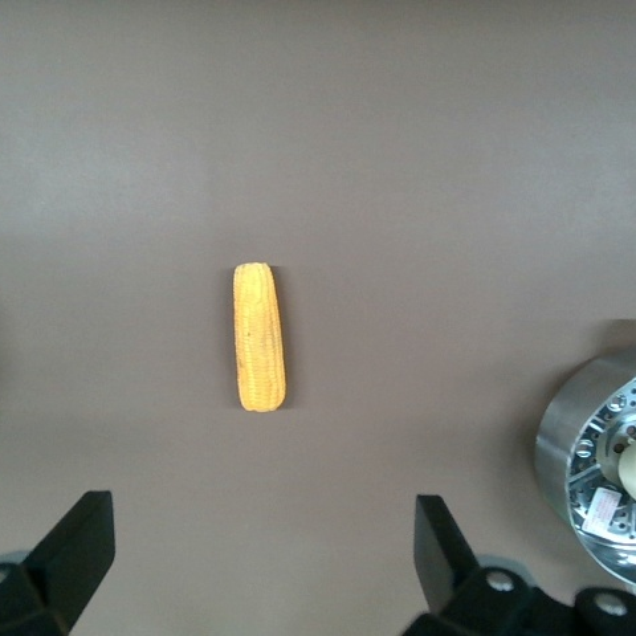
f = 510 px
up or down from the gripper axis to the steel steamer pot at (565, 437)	Down.
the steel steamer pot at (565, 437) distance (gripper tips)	435 mm.
